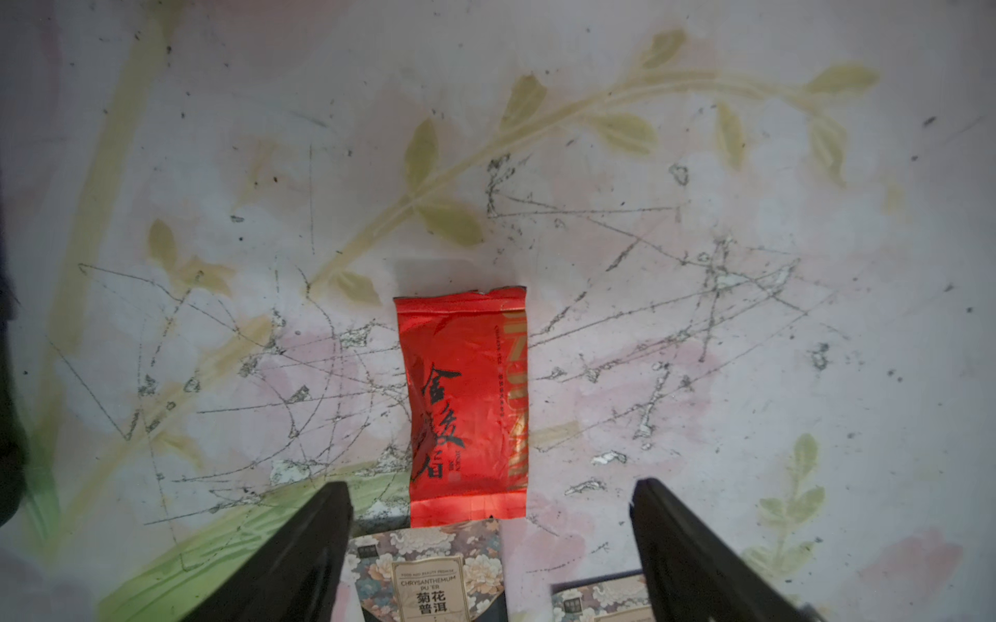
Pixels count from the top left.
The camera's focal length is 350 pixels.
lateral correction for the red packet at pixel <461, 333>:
left 1.2 centimeters
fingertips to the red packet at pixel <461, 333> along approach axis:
6.3 centimeters
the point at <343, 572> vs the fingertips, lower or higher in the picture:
lower
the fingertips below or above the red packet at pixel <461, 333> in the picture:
below
